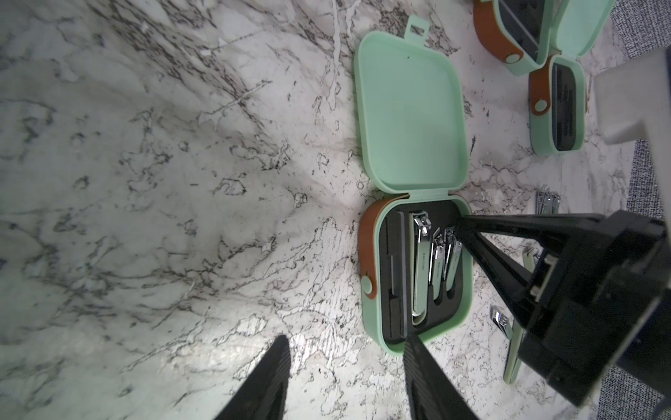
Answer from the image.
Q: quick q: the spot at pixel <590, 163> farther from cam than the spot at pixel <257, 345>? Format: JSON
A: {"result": true}
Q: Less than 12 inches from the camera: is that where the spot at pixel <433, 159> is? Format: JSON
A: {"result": true}
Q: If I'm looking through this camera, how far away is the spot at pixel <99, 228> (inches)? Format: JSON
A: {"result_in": 4.0}
